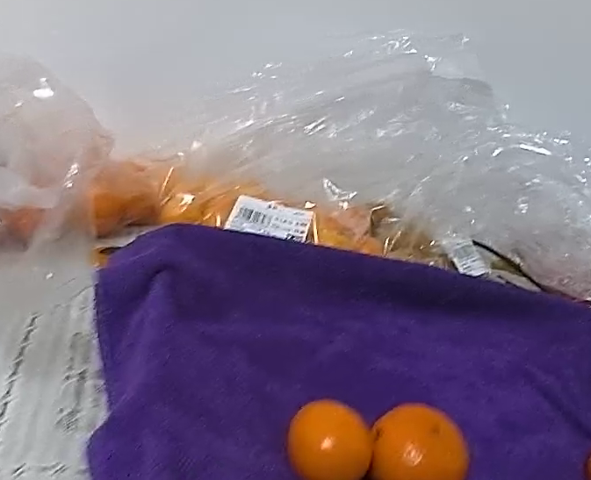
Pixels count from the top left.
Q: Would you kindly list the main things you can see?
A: I can see round orange fruits, a purple cloth, clear plastic bags with more orange fruit inside, and a white label with a barcode.
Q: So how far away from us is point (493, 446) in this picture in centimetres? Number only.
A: 24.1
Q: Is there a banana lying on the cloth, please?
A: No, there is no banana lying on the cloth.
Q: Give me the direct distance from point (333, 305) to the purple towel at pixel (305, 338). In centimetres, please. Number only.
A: 4.6
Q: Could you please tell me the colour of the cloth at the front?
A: The cloth is purple.
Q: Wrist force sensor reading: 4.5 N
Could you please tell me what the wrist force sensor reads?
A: 4.5 N
